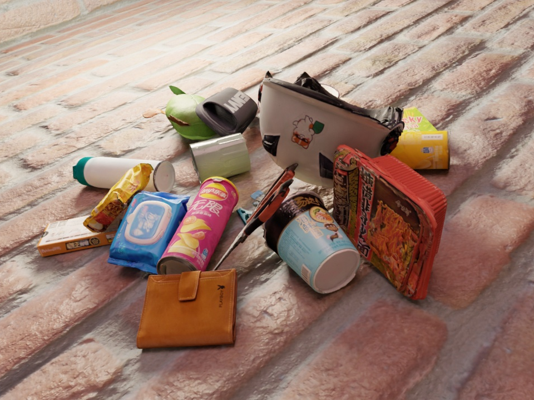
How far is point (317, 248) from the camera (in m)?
0.67
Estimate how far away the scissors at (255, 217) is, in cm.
72.3
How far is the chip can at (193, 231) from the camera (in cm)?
82.1
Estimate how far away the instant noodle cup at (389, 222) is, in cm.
67.4
